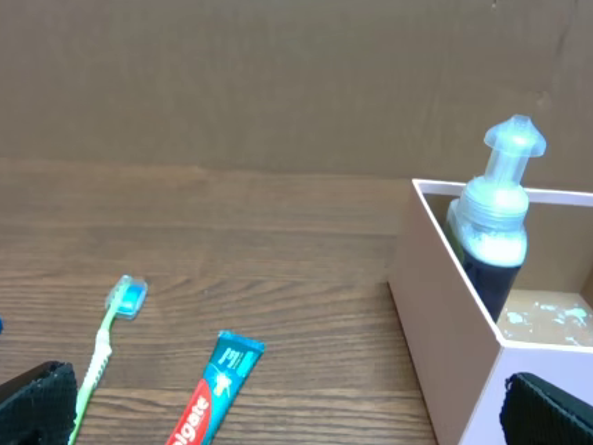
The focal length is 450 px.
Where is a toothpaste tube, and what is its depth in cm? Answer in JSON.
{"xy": [238, 351], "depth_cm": 31.5}
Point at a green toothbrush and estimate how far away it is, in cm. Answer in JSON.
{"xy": [127, 293], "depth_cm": 35.8}
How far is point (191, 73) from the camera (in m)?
0.55
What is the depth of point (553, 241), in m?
0.39
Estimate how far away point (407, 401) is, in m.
0.30
